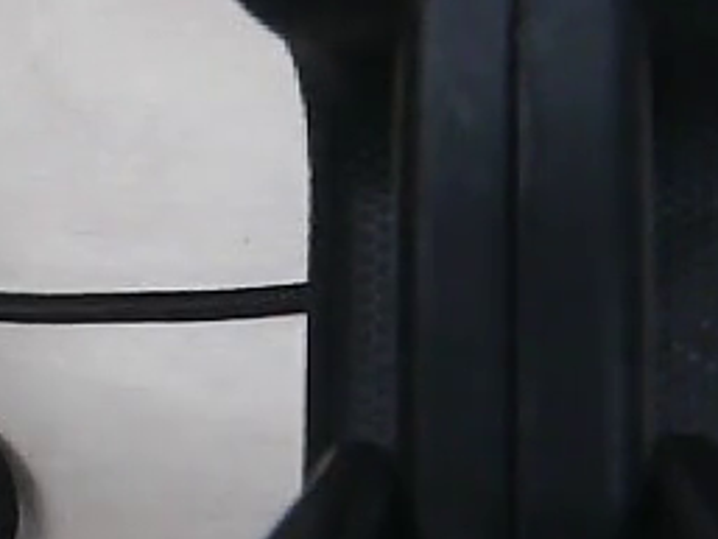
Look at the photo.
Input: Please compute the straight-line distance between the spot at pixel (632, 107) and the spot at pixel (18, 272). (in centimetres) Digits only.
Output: 27.1
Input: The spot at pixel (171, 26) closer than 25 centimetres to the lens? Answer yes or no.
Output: No
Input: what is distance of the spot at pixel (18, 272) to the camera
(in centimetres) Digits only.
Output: 35.8
